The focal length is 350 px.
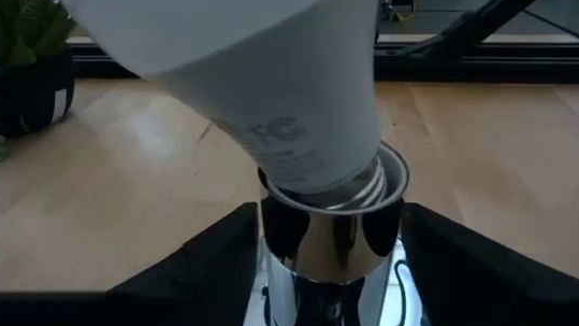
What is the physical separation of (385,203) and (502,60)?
1.103 ft

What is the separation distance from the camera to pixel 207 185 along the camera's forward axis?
0.22 m

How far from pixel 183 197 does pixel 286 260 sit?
0.13m

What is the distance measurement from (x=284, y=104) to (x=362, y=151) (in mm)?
27

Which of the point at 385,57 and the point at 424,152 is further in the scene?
the point at 385,57

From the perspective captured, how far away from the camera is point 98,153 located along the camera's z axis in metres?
0.26

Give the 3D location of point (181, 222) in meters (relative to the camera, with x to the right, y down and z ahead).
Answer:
(-0.059, 0.032, 0.191)

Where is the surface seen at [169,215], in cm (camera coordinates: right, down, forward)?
(-6.7, 2.9, 19.6)

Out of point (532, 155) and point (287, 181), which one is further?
point (532, 155)

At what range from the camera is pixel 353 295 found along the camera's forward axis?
9.8 centimetres

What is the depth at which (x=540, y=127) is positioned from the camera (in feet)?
0.86

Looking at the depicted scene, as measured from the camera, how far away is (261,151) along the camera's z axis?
0.07m

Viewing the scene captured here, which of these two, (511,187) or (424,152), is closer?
(511,187)

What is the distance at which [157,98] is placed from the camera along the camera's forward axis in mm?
336

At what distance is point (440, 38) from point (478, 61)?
0.145ft

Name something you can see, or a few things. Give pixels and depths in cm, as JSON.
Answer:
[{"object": "socket", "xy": [329, 242], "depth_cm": 8.6}]

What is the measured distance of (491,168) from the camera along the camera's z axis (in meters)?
0.22

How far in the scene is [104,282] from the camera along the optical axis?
160mm
